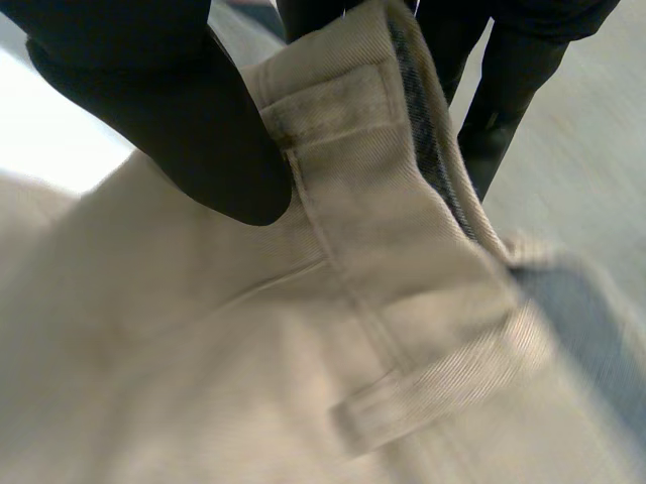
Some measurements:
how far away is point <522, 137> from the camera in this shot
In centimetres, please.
64.4 centimetres
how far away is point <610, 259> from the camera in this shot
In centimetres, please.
52.1 centimetres
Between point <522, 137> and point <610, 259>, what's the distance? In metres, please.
0.235 metres
